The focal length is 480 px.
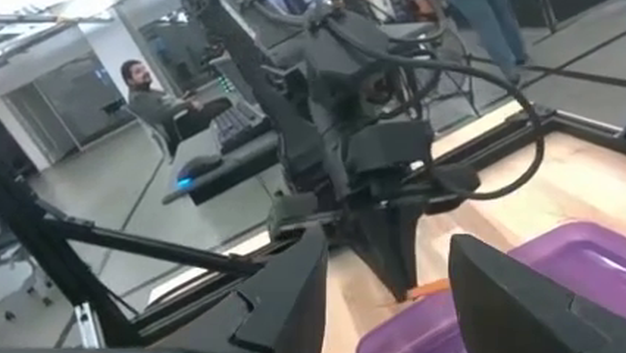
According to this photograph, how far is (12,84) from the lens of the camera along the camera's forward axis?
14.695ft

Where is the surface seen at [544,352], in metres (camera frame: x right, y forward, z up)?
(0.032, 0.064, -0.024)

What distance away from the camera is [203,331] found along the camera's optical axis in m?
0.064

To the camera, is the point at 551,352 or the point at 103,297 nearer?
the point at 551,352

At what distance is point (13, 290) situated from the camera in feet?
12.770

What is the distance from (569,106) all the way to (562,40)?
1.183m

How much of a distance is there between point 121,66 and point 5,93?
1.084 meters

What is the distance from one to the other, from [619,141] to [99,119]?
477.4 centimetres

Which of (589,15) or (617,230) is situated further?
(589,15)

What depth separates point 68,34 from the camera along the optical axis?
14.286 feet

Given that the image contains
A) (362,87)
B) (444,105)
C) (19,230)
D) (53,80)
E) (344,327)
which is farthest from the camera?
(53,80)

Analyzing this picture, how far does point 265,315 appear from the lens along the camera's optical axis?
0.222ft

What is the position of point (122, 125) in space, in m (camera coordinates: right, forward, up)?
(-1.849, 4.776, 0.498)

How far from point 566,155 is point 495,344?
2.135 ft

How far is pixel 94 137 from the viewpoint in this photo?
15.501 feet

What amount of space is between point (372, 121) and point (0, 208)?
1.647 ft

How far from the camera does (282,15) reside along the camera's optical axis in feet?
1.625

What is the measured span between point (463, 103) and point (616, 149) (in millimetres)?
2920

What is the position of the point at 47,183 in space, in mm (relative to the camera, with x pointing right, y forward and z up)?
(-2525, 4712, -61)

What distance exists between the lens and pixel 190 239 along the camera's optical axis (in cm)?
339.5

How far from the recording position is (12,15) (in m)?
4.152

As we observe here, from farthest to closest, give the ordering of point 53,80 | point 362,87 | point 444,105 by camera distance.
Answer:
point 53,80 > point 444,105 > point 362,87
